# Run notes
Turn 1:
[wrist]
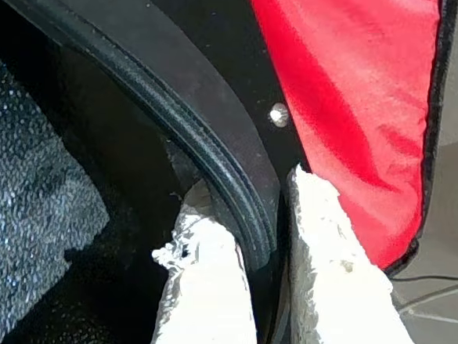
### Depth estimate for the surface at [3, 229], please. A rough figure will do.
0.12 meters

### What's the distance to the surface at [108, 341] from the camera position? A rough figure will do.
0.13 meters

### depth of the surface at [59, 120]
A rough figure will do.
0.13 meters

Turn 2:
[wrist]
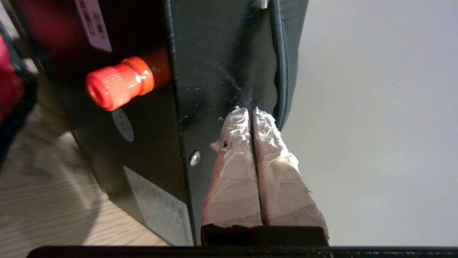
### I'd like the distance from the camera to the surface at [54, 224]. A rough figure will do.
0.20 meters

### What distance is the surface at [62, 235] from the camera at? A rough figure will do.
0.21 meters

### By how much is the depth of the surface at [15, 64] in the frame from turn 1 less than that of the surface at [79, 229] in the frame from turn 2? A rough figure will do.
0.10 meters

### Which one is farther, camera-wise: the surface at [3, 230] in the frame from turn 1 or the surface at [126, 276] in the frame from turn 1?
the surface at [126, 276] in the frame from turn 1

